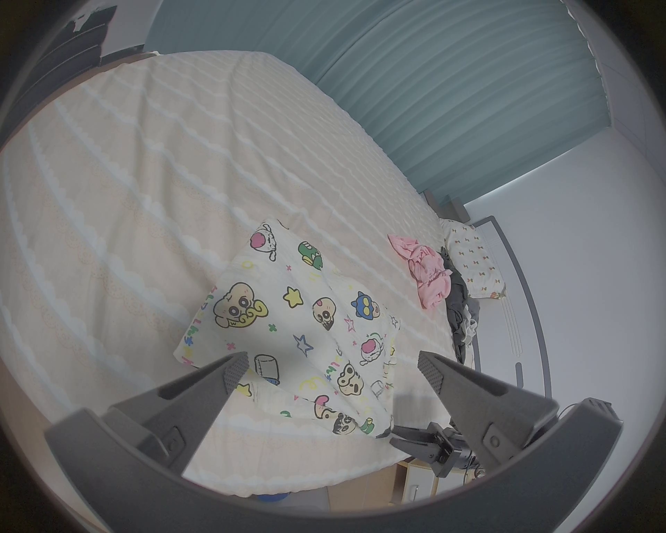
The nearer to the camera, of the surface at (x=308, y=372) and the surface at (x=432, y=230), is the surface at (x=308, y=372).
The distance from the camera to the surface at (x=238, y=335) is 6 in.
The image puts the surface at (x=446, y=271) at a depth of 22 in.
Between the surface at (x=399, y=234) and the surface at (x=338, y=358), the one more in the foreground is the surface at (x=338, y=358).
